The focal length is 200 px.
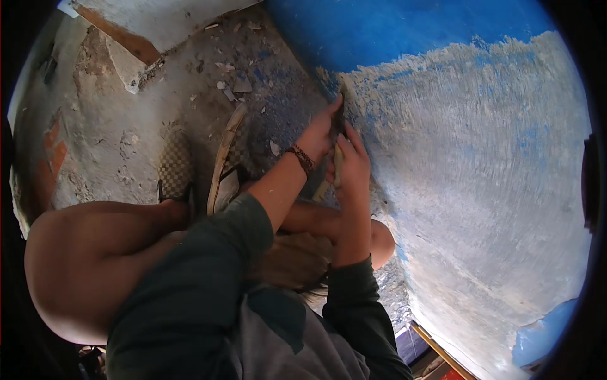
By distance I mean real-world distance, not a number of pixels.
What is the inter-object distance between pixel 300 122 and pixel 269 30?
274 millimetres

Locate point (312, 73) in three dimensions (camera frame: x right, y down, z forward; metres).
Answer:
(0.032, -0.268, 0.420)

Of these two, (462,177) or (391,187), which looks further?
(391,187)

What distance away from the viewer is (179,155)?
368 mm

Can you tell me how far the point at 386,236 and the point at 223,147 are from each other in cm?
41.3

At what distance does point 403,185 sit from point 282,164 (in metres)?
0.27

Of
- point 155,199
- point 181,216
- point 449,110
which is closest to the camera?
point 449,110

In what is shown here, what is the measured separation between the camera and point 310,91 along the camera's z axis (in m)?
0.45

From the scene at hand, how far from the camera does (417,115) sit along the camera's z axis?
9.48 inches

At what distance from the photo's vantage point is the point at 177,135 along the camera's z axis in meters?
0.36

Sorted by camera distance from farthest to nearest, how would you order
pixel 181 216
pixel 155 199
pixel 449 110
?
pixel 155 199 > pixel 181 216 > pixel 449 110

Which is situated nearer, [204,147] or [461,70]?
[461,70]

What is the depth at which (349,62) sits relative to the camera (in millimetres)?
289

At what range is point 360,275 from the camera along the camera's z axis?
31.0 cm

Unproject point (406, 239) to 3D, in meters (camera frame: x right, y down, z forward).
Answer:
(0.330, 0.172, 0.520)

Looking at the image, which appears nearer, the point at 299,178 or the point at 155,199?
the point at 299,178

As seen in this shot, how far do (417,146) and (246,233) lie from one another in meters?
0.30

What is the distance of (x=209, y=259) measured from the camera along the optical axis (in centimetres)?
19.3

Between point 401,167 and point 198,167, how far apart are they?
0.46 metres

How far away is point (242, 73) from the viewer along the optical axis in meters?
0.40

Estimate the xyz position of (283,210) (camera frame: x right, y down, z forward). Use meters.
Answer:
(-0.023, 0.041, 0.296)

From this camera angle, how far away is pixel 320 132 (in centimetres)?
32.9

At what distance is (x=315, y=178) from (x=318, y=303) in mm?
321
